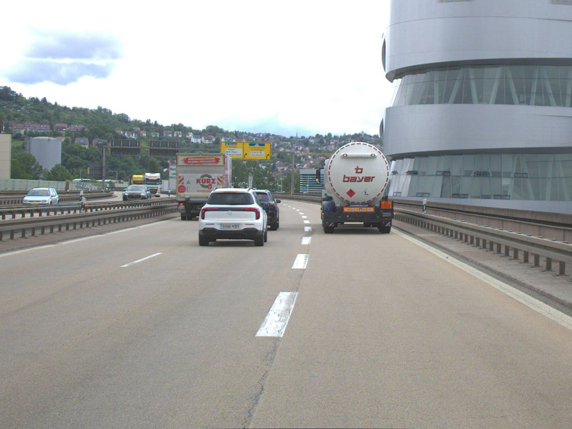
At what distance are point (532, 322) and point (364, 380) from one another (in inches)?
198

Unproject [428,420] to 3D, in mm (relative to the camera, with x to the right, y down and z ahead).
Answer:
(973, 1400, 8351)

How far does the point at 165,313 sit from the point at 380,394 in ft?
21.2

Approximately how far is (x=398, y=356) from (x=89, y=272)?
12.2 m

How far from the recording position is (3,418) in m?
8.38

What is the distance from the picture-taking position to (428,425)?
26.9ft

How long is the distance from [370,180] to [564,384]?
3425 centimetres

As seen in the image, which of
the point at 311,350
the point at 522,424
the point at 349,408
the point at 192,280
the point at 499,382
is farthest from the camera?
the point at 192,280

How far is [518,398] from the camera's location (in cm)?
921

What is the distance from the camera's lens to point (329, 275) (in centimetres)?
2253

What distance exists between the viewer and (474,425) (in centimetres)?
814

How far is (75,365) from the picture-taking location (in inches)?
427

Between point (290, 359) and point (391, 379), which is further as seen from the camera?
point (290, 359)

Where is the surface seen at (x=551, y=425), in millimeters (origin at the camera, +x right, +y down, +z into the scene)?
(1779, 1405, 8200)

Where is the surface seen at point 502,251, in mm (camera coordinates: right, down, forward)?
(5236, 896, 29510)

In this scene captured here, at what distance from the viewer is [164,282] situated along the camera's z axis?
2017 cm

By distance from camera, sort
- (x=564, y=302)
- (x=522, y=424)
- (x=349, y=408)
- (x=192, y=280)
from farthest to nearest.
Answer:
(x=192, y=280), (x=564, y=302), (x=349, y=408), (x=522, y=424)

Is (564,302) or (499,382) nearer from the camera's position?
(499,382)

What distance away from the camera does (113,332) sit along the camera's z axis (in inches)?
529

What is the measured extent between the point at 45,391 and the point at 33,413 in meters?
0.93

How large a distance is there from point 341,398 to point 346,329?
458 cm

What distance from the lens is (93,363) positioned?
1102cm
